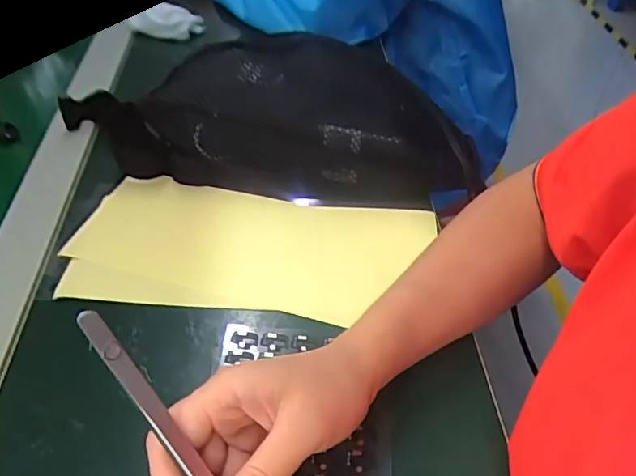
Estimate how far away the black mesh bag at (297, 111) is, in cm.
44.9
